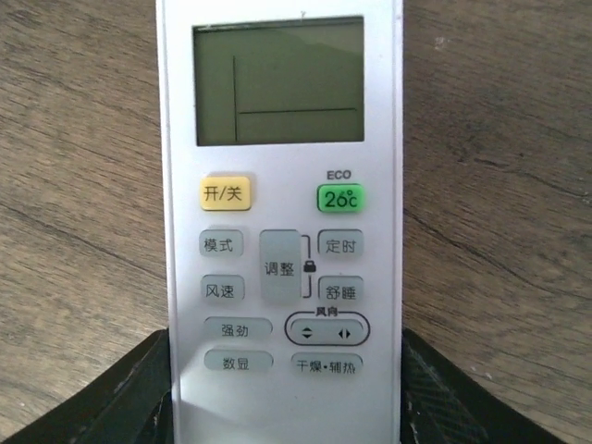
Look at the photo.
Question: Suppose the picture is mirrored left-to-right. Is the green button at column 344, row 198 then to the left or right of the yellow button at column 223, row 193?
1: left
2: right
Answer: 1: left

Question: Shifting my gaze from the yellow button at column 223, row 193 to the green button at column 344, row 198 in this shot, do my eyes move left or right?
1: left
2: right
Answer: 2: right

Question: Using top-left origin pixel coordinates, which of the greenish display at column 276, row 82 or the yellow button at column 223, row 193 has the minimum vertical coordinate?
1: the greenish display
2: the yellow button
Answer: 1: the greenish display

